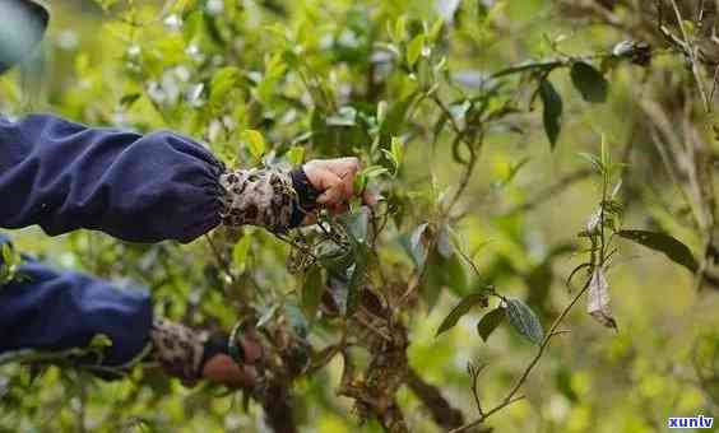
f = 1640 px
How long does the green leaf near (663,246) measure from end to end?
0.10 metres
